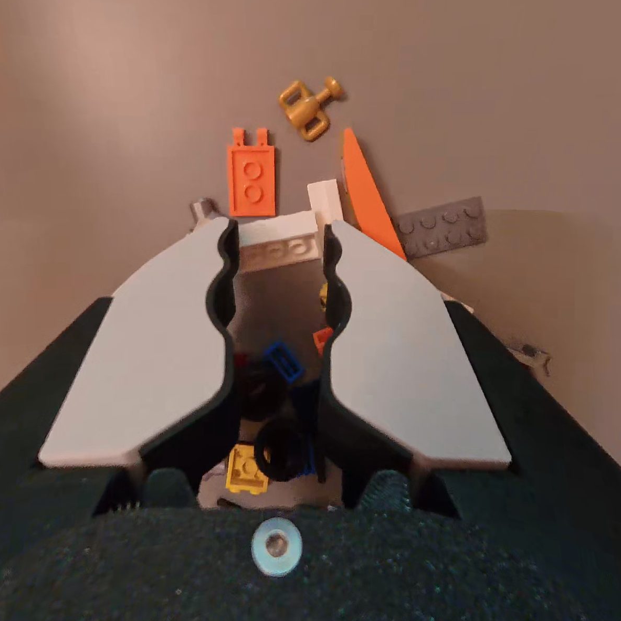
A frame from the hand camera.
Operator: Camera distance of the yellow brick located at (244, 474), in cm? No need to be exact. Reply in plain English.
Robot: 17 cm, roughly.
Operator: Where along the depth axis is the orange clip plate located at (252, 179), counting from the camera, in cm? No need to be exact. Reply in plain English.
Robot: About 14 cm.
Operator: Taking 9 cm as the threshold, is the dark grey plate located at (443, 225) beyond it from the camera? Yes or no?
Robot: yes
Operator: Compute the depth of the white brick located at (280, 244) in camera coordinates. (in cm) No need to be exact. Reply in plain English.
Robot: About 15 cm from the camera.
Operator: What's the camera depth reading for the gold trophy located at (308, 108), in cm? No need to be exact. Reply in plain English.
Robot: Its depth is about 13 cm.
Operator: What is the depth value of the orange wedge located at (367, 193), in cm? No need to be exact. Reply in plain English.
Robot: Depth: 13 cm.
